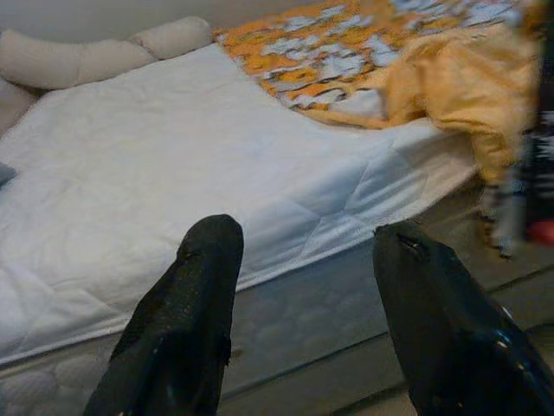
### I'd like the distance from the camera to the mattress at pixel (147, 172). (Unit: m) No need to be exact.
Around 0.64 m.

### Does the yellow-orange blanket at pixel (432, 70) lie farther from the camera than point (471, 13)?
Nope.

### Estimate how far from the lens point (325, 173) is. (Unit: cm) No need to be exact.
The depth is 51 cm.

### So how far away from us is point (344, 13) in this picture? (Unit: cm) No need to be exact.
Point (344, 13) sits about 128 cm away.

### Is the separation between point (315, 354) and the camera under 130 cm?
Yep.

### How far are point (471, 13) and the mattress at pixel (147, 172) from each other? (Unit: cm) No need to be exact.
The distance is about 96 cm.

